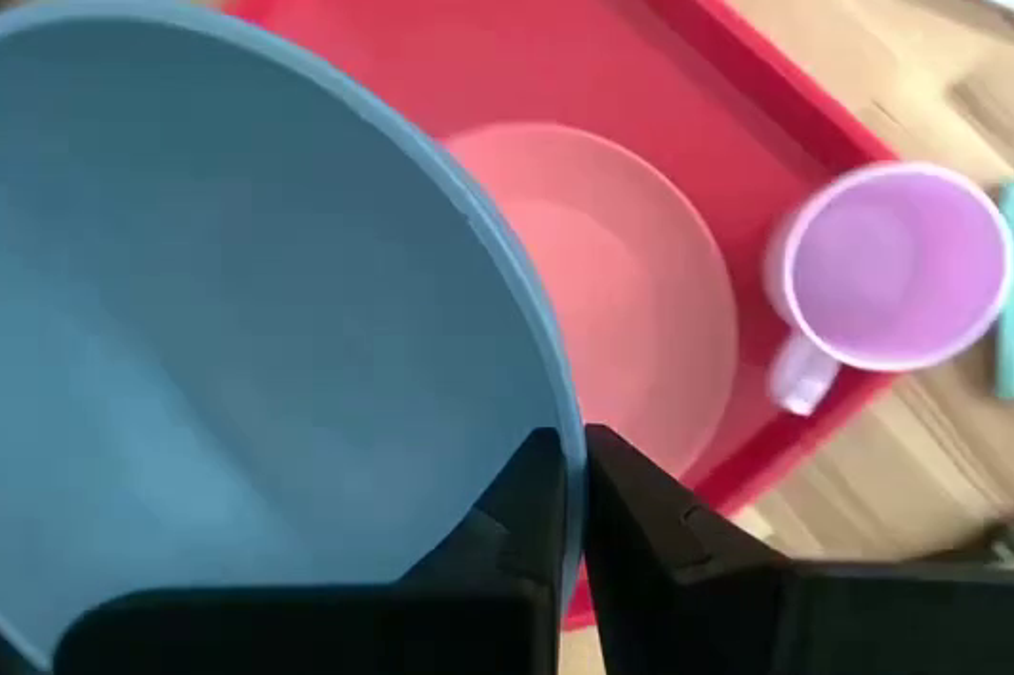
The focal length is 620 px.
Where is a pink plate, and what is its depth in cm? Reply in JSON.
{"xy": [612, 229], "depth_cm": 36.9}
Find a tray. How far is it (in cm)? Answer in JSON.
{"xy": [654, 73], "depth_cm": 35.6}
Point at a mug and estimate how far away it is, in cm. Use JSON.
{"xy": [887, 267], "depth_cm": 29.5}
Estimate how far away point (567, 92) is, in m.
0.37
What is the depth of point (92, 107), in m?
0.11
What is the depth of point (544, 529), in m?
0.07
